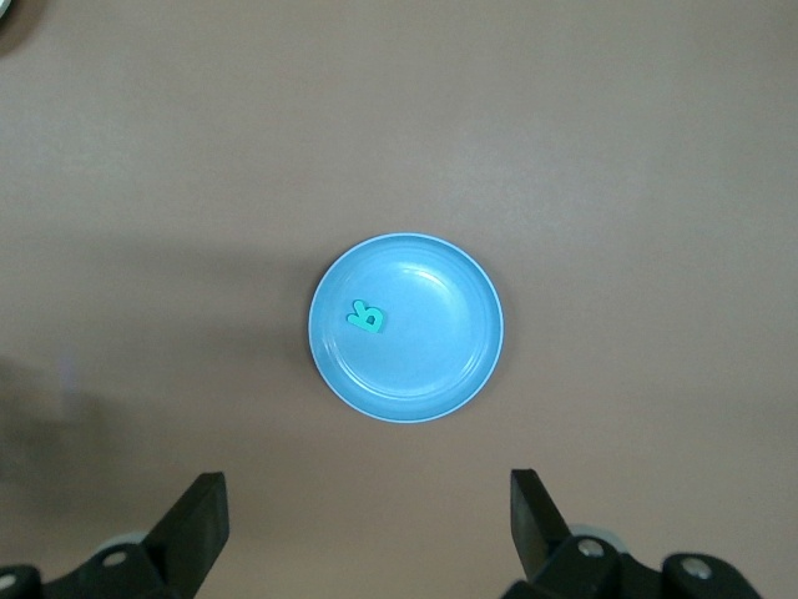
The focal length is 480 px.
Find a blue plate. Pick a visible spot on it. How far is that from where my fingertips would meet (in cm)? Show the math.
Where the fingertips would meet: pixel (369, 477), depth ≈ 16.4 cm
Blue plate: pixel (405, 327), depth ≈ 50.7 cm
Forward = object depth - fingertip depth = 50.7 - 16.4 = 34.3 cm
Right of the fingertips ≈ 1.5 cm
Down from the fingertips ≈ -3.2 cm
Straight-line distance = sqrt(forward^2 + right^2 + down^2) = sqrt(34.3^2 + 1.5^2 + (-3.2)^2) = 34.5 cm
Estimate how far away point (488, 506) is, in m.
0.544
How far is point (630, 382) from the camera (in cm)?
51.9
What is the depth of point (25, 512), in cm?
55.5
